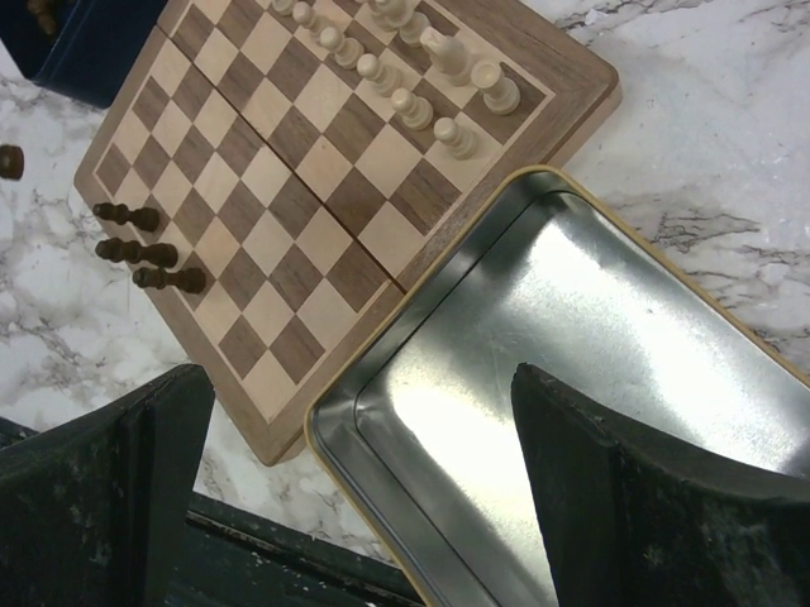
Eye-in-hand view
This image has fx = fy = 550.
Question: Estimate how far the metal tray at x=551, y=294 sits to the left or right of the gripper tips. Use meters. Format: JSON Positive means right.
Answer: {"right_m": 0.093}

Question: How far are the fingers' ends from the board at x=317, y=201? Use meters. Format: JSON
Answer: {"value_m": 0.193}

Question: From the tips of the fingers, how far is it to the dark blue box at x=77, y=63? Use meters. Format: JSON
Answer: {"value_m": 0.396}

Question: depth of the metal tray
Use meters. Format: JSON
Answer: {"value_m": 0.278}

